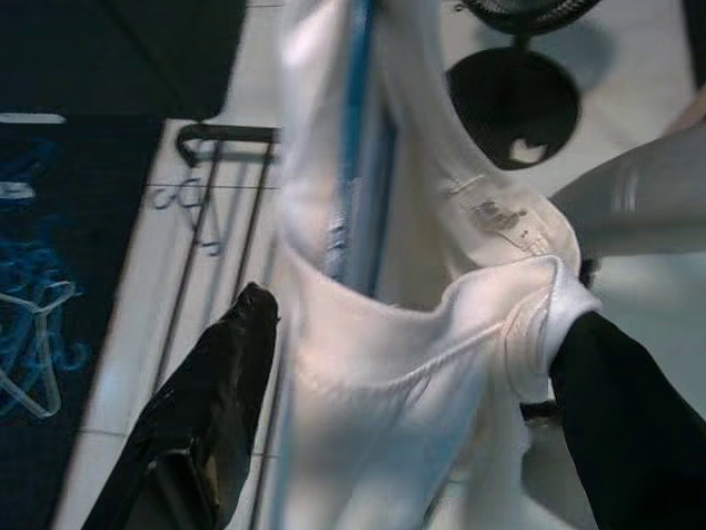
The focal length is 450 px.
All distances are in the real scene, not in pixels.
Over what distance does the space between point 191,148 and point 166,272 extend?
11.85 inches

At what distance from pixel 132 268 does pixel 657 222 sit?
966 millimetres

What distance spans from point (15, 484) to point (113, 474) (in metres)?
1.080

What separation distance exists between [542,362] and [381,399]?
0.034 meters

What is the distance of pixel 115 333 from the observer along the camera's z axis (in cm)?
94.4

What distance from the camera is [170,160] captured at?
107.3 cm

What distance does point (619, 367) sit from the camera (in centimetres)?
7.6

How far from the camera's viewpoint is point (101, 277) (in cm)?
98.1

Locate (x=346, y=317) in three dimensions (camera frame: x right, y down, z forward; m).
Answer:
(-0.001, 0.010, 0.088)

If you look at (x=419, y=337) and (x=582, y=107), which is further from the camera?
(x=582, y=107)

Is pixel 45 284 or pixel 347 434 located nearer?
pixel 347 434

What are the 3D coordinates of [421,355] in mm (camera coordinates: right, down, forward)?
(15, 20, 96)

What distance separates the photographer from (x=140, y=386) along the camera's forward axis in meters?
0.905

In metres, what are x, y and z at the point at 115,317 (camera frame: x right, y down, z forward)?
(-0.508, 0.113, 0.954)

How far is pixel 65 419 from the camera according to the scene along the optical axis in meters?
0.892

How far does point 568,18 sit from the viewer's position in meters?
0.731

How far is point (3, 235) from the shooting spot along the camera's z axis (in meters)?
1.035

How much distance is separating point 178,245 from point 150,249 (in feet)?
0.208

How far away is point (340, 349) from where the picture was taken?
89 mm

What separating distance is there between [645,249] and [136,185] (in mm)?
1024

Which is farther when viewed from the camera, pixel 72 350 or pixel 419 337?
pixel 72 350
